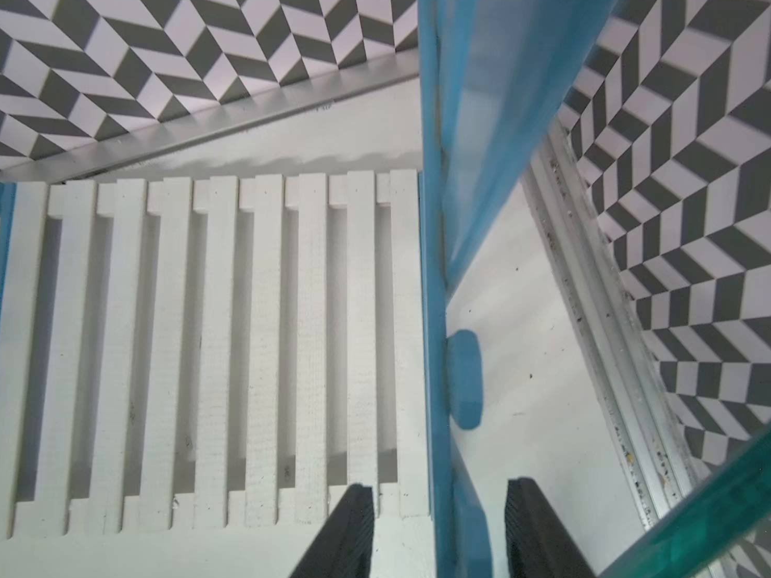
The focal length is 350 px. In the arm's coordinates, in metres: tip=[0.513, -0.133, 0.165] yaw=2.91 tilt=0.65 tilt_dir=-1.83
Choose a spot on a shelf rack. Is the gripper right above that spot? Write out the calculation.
Shelf rack: pixel (213, 347)
Going straight down, the gripper lands at: (419, 490)
Gap right in the image ~ -0.129 m
Gap up in the image ~ 0.037 m
Image right, in the arm's axes = (cos(yaw), sin(yaw)) = (cos(2.91), sin(2.91)) = (-0.973, 0.230)
Image up, in the arm's axes = (-sin(yaw), cos(yaw)) = (-0.230, -0.973)
Move = gap right * image right + gap up * image up = -0.129 * (-0.973, 0.230) + 0.037 * (-0.230, -0.973) = (0.117, -0.066) m
New position = tip + move = (0.513, -0.133) + (0.117, -0.066) = (0.630, -0.199) m
Length of the move = sqrt(0.117**2 + (-0.066)**2) = 0.134 m
Lined up (within 0.02 m)? 0.134 >= 0.02, so no
